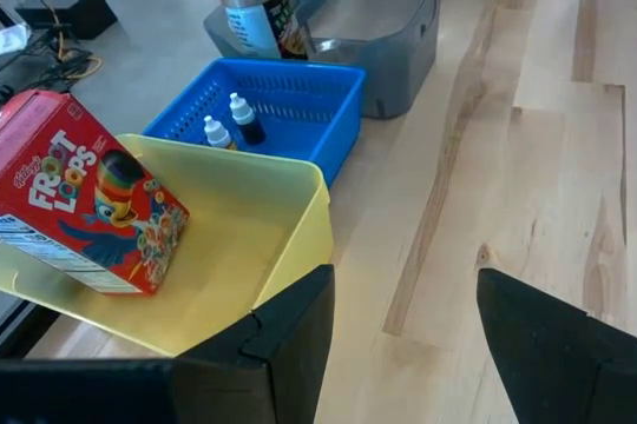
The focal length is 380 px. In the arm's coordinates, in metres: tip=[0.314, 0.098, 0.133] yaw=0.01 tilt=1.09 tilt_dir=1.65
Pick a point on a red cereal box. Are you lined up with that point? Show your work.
Red cereal box: at (84, 211)
Spot straight below the gripper: (427, 410)
Gap right in the picture ≈ -0.185 m
Gap up in the picture ≈ 0.090 m
Picture right, in the arm's axes = (cos(yaw), sin(yaw)) = (cos(0.01), sin(0.01)) = (1.000, 0.010)
Picture up, in the arm's axes = (-sin(yaw), cos(yaw)) = (-0.010, 1.000)
Move = gap right * picture right + gap up * picture up = -0.185 * (1.000, 0.010) + 0.090 * (-0.010, 1.000) = (-0.186, 0.088) m
New position = tip + move = (0.314, 0.098) + (-0.186, 0.088) = (0.128, 0.186) m
Length of the move = sqrt((-0.186)^2 + 0.088^2) = 0.206 m
Lined up (within 0.02 m)? 0.206 >= 0.02, so no
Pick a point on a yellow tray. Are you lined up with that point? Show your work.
Yellow tray: at (257, 236)
Spot straight below the gripper: (427, 410)
Gap right in the picture ≈ -0.115 m
Gap up in the picture ≈ 0.123 m
Picture right, in the arm's axes = (cos(yaw), sin(yaw)) = (cos(0.01), sin(0.01)) = (1.000, 0.010)
Picture up, in the arm's axes = (-sin(yaw), cos(yaw)) = (-0.010, 1.000)
Move = gap right * picture right + gap up * picture up = -0.115 * (1.000, 0.010) + 0.123 * (-0.010, 1.000) = (-0.116, 0.122) m
New position = tip + move = (0.314, 0.098) + (-0.116, 0.122) = (0.198, 0.220) m
Length of the move = sqrt((-0.116)^2 + 0.122^2) = 0.168 m
Lined up (within 0.02 m)? 0.168 >= 0.02, so no
